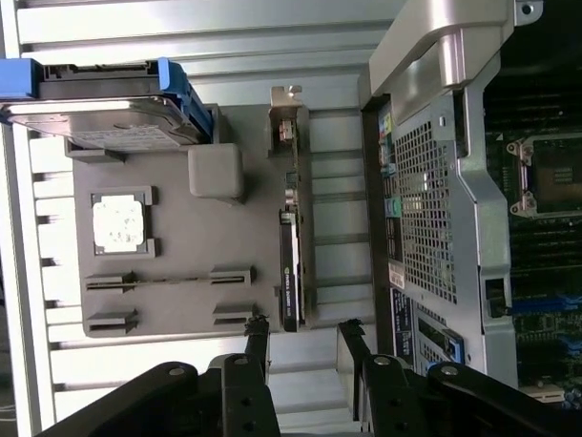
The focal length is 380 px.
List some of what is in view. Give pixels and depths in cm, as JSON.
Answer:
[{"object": "gpu", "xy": [291, 239], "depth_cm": 27.4}]

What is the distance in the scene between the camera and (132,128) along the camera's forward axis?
0.791ft

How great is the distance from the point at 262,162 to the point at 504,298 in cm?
22.6

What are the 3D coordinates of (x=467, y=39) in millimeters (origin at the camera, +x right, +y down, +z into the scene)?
(90, -91, 190)

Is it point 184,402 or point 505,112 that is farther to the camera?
point 505,112

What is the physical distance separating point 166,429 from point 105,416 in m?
0.020

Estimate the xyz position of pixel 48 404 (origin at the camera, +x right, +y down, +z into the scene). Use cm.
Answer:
(-23.4, 17.9, 35.4)

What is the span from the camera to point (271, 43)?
350 millimetres

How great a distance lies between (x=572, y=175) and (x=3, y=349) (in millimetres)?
1474

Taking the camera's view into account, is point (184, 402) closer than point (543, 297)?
Yes

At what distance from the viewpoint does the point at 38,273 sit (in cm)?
34.8

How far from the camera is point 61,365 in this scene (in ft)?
1.157

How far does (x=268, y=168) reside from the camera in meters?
0.348

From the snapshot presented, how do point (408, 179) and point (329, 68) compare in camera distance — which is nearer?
point (408, 179)

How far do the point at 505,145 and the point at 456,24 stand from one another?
0.629 feet

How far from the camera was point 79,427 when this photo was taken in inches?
2.99

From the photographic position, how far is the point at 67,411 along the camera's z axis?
1.166 feet

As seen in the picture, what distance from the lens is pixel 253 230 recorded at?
349 millimetres
